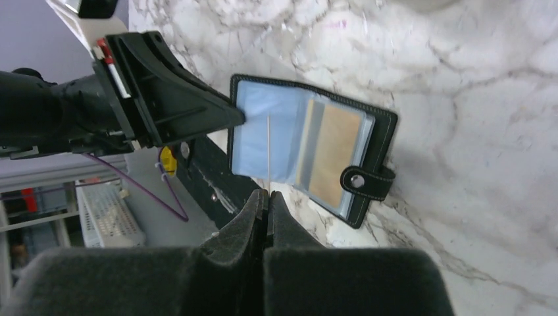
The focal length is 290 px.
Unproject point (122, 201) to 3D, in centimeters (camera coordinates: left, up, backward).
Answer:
(46.9, -12.2, -83.8)

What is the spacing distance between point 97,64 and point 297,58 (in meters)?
0.171

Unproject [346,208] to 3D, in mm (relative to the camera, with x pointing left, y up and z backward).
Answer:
(-57, -42, -246)

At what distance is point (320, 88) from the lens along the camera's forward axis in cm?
25.4

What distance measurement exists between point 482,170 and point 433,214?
45mm

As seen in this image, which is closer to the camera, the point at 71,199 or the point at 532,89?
the point at 532,89

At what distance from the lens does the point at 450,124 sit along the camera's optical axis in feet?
0.595

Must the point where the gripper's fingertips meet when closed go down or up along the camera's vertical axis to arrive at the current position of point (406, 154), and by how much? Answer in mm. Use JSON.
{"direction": "up", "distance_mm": 23}

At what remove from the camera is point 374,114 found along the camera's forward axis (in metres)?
0.216

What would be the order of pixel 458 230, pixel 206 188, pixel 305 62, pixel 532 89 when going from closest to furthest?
pixel 532 89, pixel 458 230, pixel 305 62, pixel 206 188

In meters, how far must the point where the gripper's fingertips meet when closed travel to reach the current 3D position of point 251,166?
0.139

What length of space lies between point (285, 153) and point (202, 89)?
9.7cm

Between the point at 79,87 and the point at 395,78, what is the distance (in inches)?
10.82

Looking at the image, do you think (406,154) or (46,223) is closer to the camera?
(406,154)

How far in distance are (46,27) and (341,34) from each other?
636 millimetres

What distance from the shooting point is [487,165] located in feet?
0.558

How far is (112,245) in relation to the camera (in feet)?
2.253

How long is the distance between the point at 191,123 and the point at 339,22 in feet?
0.509

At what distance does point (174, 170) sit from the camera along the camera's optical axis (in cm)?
53.1

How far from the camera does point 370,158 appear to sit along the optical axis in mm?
221

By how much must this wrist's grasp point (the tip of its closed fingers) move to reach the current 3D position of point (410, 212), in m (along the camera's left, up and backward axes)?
(-0.101, -0.021, -0.061)

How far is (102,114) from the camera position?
0.263m

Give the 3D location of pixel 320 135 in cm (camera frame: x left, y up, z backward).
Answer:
(-3.6, 2.2, -25.6)

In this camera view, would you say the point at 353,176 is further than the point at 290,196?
No

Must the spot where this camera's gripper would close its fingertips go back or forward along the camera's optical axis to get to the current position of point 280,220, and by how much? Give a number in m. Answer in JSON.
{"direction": "back", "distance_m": 0.050}

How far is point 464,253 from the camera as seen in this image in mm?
187

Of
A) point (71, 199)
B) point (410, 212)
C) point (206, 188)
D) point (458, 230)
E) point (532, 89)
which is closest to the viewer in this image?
point (532, 89)
